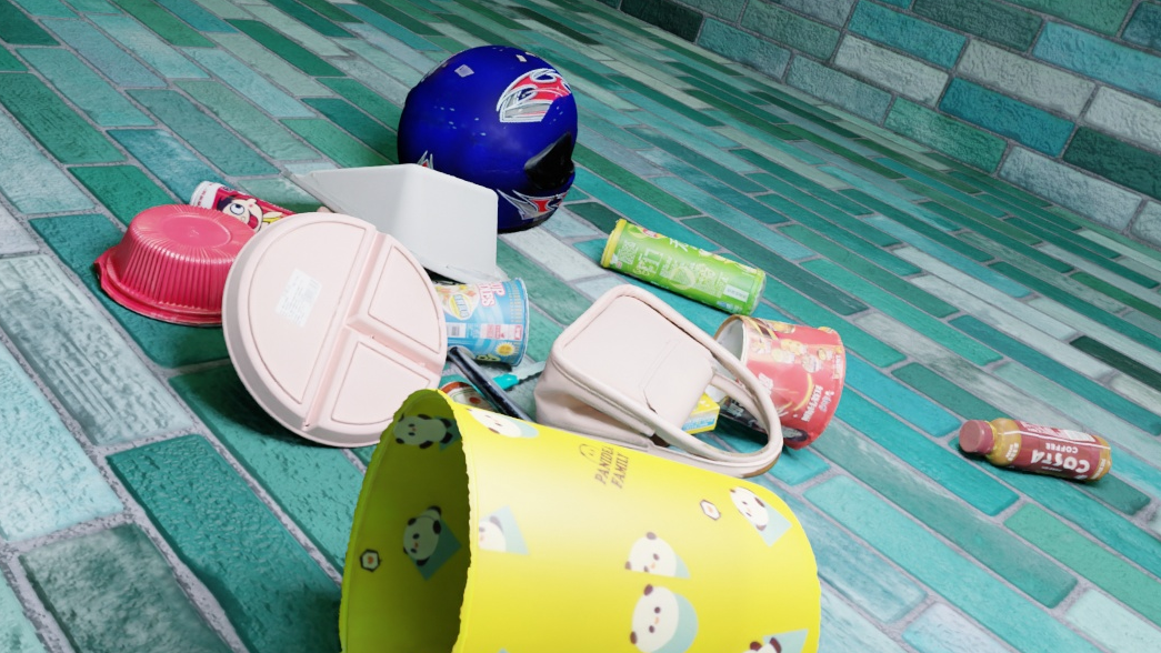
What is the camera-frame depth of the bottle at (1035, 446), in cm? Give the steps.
Opposite edges: (958, 433), (1111, 462)
True span parallel to the image plane ≈ 18.6 cm
Span in pixels = √((1111 − 958)² + (462 − 433)²) = 156 px
Focal length ≈ 1020 px
Distance = focal length × true span ÷ span in pixels = 1020 × 18.6 ÷ 156 = 121.6 cm
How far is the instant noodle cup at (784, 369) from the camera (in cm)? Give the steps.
Opposite edges: (792, 323), (793, 448)
True span parallel to the image plane ≈ 13.5 cm
Span in pixels = √((793 − 792)² + (448 − 323)²) = 125 px
Distance = focal length × true span ÷ span in pixels = 1020 × 13.5 ÷ 125 = 110.2 cm
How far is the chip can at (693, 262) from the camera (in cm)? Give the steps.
Opposite edges: (607, 240), (760, 296)
True span parallel to the image plane ≈ 22.6 cm
Span in pixels = √((760 − 607)² + (296 − 240)²) = 163 px
Distance = focal length × true span ÷ span in pixels = 1020 × 22.6 ÷ 163 = 141.4 cm
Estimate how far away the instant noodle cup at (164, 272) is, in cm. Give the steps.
Opposite edges: (94, 263), (221, 310)
True span parallel to the image plane ≈ 14.5 cm
Span in pixels = √((221 − 94)² + (310 − 263)²) = 135 px
Distance = focal length × true span ÷ span in pixels = 1020 × 14.5 ÷ 135 = 109.6 cm
